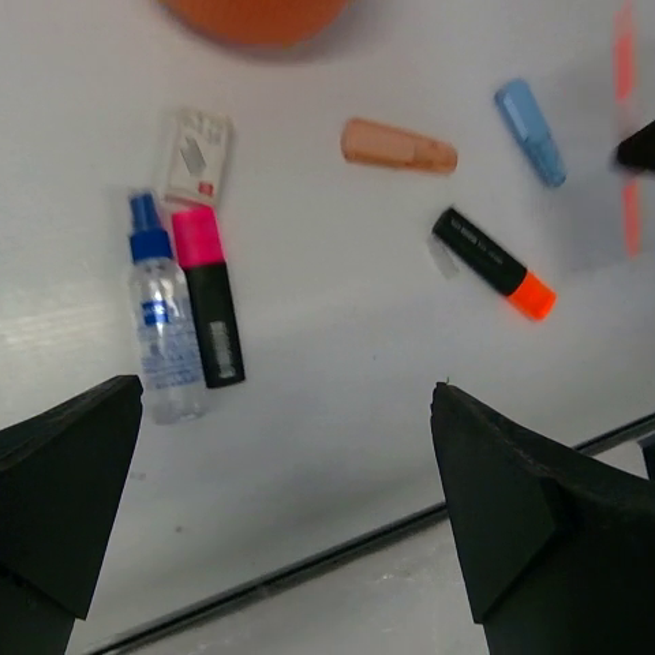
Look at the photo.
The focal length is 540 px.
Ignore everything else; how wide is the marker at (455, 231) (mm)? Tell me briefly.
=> The marker at (455, 231) has a width of 24 millimetres.
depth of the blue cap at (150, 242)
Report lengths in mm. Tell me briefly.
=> The camera is separated from the blue cap at (150, 242) by 292 millimetres.
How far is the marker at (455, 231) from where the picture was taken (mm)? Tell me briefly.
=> Measured from the camera, the marker at (455, 231) is 366 millimetres away.
